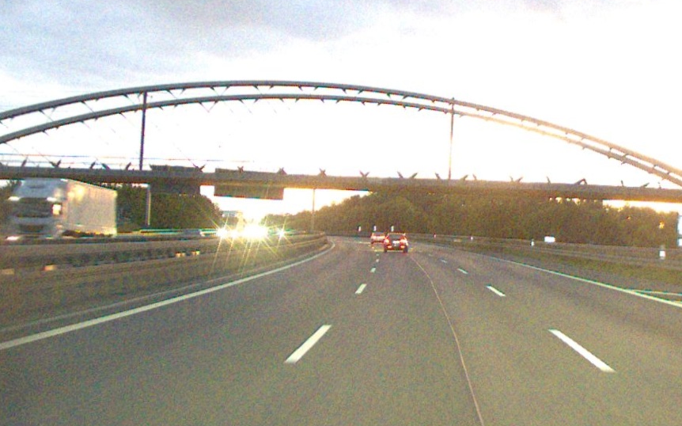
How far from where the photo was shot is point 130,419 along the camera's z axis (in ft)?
35.3

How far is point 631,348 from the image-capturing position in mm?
17101

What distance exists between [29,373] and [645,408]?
22.1ft

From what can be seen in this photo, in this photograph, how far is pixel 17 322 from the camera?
70.9 ft

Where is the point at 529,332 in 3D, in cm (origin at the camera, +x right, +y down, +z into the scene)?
(295, 179, 1981)

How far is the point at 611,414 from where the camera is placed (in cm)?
1081

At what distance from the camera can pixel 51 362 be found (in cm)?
1535

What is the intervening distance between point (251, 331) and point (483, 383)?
292 inches

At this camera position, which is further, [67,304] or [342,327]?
[67,304]

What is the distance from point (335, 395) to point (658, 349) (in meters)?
6.45

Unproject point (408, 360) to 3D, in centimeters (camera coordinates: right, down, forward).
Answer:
(83, 173, 1568)

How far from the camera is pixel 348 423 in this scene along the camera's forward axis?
10475 mm

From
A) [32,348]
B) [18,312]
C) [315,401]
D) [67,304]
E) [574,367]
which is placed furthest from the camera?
[67,304]

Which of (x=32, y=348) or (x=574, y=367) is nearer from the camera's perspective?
(x=574, y=367)

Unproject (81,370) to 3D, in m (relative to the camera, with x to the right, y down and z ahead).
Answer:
(-2.83, 1.66, 14.36)

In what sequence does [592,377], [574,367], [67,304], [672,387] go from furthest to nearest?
[67,304] > [574,367] > [592,377] > [672,387]

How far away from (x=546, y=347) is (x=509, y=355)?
1298mm

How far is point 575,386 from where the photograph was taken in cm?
1291

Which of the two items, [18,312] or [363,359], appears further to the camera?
[18,312]

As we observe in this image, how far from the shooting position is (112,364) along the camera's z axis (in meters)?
14.9

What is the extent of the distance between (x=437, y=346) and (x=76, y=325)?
659 cm

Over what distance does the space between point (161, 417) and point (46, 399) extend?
1.67m

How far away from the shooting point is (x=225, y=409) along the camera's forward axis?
1121cm
